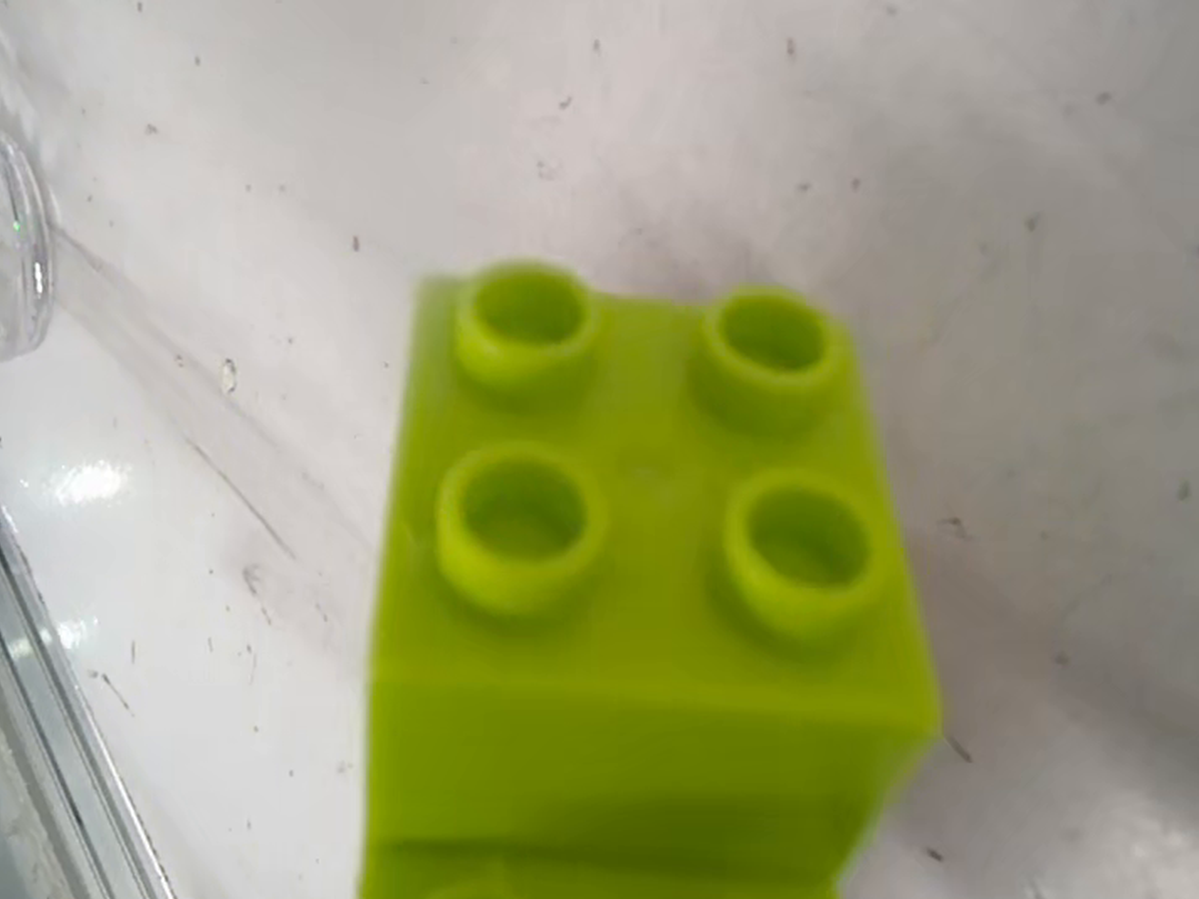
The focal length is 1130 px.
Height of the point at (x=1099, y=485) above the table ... 0.000m
